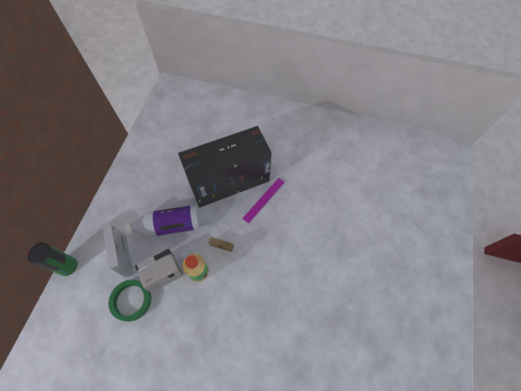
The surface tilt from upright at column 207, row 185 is 0 degrees.
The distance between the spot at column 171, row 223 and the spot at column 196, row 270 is 15.7 centimeters.
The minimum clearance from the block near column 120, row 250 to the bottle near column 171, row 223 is 1.5 centimeters.
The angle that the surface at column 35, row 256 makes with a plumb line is 90 degrees.
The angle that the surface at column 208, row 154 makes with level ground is 0 degrees.
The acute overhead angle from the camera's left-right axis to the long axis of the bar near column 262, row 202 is 51 degrees.
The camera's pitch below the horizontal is 65 degrees.
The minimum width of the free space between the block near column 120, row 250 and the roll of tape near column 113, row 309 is 1.5 centimeters.
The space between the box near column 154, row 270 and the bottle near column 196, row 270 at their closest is 1.3 centimeters.
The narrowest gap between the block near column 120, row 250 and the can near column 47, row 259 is 11.3 centimeters.
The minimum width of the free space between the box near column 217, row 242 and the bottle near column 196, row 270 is 5.0 centimeters.
